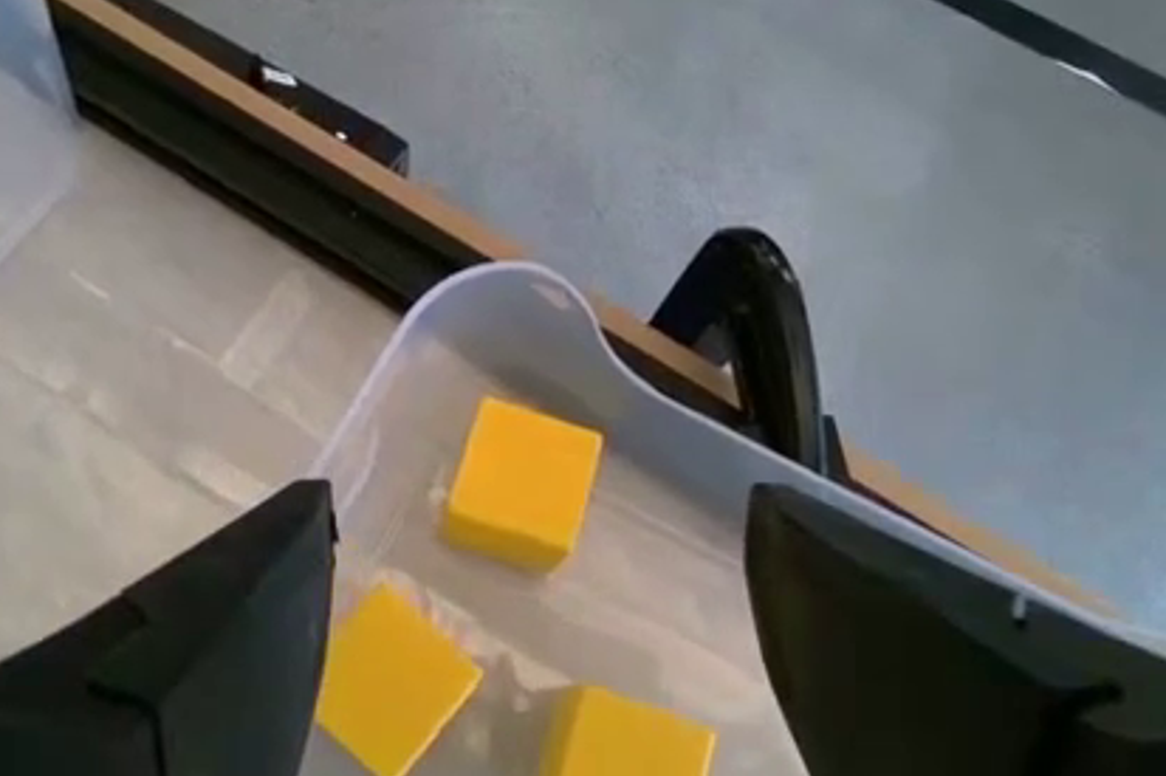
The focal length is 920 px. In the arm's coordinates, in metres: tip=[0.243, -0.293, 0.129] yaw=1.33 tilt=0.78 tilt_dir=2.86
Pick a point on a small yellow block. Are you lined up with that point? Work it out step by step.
Small yellow block: at (628, 757)
Spot straight below the gripper: (479, 646)
Error right in the picture ~ 0.031 m
Error up in the picture ~ -0.021 m
Picture right, in the arm's axes = (cos(yaw), sin(yaw)) = (cos(1.33), sin(1.33)) = (0.238, 0.971)
Picture up, in the arm's axes = (-sin(yaw), cos(yaw)) = (-0.971, 0.238)
Move = error right * picture right + error up * picture up = 0.031 * (0.238, 0.971) + (-0.021) * (-0.971, 0.238) = (0.028, 0.025) m
Target = tip + move = (0.243, -0.293) + (0.028, 0.025) = (0.271, -0.268) m
Distance to move = sqrt(0.028**2 + 0.025**2) = 0.038 m
Lined up (within 0.02 m)? 0.038 >= 0.02, so no
